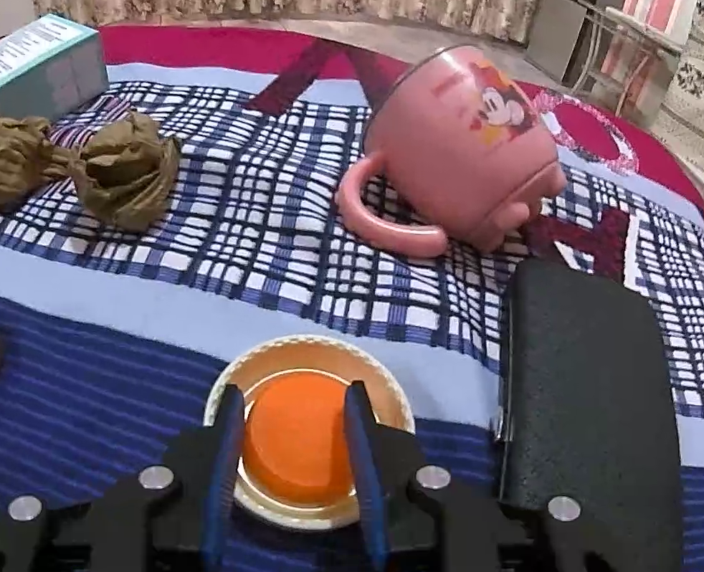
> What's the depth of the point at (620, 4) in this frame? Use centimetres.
179.8 cm.
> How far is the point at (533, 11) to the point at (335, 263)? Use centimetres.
292.6 cm.
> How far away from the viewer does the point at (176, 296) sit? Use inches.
6.2 in.
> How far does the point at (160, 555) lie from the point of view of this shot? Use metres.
0.057 m.
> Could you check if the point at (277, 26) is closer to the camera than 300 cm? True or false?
True.
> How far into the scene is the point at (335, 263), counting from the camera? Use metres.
0.178 m.
